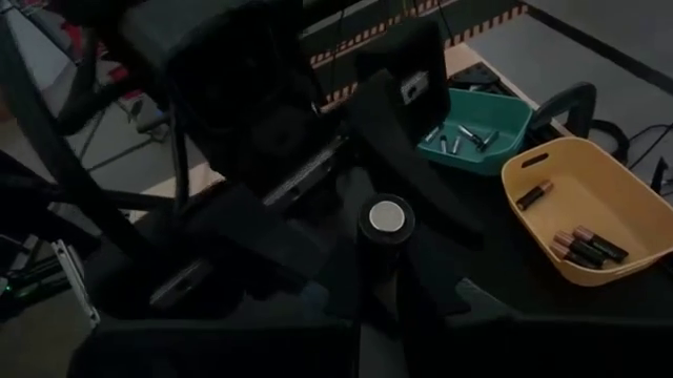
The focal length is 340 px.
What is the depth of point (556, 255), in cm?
35.7
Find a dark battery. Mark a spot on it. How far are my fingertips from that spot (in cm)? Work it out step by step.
Where the fingertips would meet: pixel (372, 247), depth ≈ 10.9 cm
Dark battery: pixel (386, 240), depth ≈ 8.1 cm
Ahead = object depth - fingertip depth = 8.1 - 10.9 = -2.8 cm
Right of the fingertips ≈ 0.1 cm
Down from the fingertips ≈ -0.6 cm
Total distance = √(ahead² + right² + down²) = √((-2.8)² + 0.1² + (-0.6)²) = 2.9 cm
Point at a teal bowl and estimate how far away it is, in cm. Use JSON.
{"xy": [478, 131], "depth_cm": 50.6}
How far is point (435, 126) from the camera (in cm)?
19.8
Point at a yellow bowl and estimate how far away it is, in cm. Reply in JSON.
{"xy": [580, 215], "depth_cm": 38.1}
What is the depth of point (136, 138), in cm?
275.8
